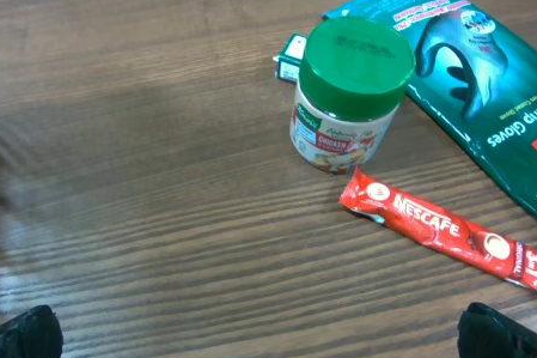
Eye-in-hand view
What left-right and up-down translation of the end effector aligns it with the lid at pixel (358,64), leaving depth alone?
Answer: right: 5.5 cm and up: 3.9 cm
The lid at pixel (358,64): how far in front of the fingers, along the direction the hand points?
Answer: approximately 16.1 cm
